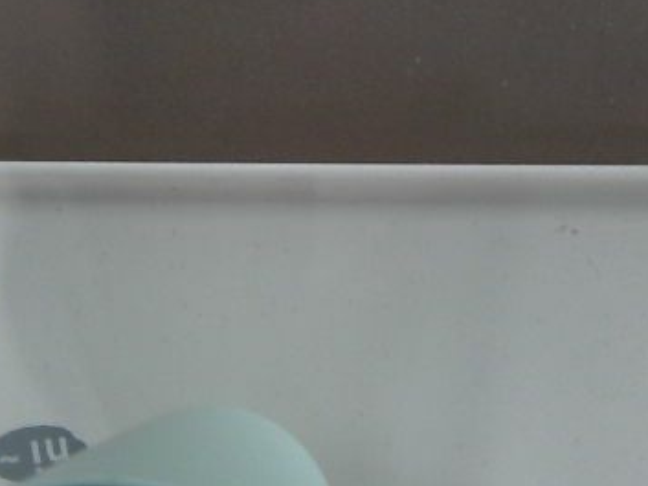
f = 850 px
Depth reading at the point at (169, 233)?
221 millimetres
What is the distance between the camera and the point at (579, 393)?
231 millimetres
Check: the point at (610, 312) nearer than 500 millimetres to camera? True or false?
True
Is the point at (98, 437) at less than 400 millimetres from the camera? True or false?
True
What's the depth to the point at (118, 173)?
216 millimetres
